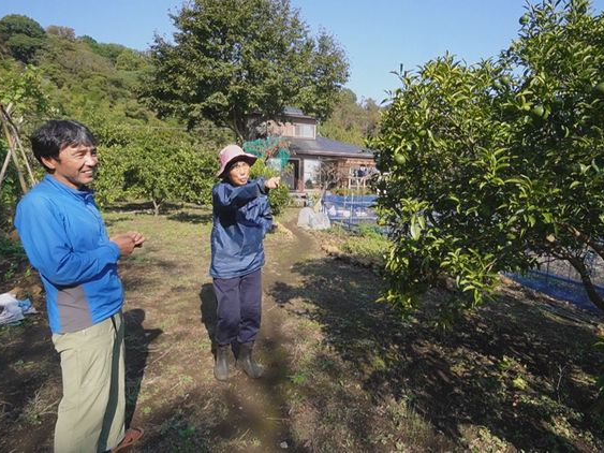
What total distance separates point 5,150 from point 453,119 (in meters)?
7.47

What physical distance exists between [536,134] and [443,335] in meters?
3.01

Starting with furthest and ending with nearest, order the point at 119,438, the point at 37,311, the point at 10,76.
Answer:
the point at 10,76
the point at 37,311
the point at 119,438

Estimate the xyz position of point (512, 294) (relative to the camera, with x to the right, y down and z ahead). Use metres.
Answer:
(3.83, 1.24, 6.47)

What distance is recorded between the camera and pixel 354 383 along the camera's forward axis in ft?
11.0

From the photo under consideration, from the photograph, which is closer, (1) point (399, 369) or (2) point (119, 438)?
(2) point (119, 438)

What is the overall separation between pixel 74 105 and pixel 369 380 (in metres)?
39.2

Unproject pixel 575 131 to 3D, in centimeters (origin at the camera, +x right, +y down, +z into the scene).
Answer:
(145, -51, 186)

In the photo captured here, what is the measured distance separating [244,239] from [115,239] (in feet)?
3.73

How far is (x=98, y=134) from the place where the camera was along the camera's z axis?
22.1 metres

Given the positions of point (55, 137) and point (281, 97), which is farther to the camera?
point (281, 97)

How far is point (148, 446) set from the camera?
2642 millimetres

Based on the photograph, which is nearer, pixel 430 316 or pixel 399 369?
pixel 399 369

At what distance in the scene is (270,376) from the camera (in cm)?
356

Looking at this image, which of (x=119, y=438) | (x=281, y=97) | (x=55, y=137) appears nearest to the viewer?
(x=55, y=137)

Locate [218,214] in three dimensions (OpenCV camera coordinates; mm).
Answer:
(-679, -102, 3197)

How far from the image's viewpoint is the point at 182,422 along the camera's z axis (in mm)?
2887

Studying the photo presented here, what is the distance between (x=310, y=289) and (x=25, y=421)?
392cm

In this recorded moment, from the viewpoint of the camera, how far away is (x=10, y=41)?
54.8m

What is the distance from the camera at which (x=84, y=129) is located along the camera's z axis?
213 centimetres

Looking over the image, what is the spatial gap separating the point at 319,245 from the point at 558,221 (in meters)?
8.12

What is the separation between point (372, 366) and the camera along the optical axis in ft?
11.9

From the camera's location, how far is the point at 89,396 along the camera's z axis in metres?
2.09
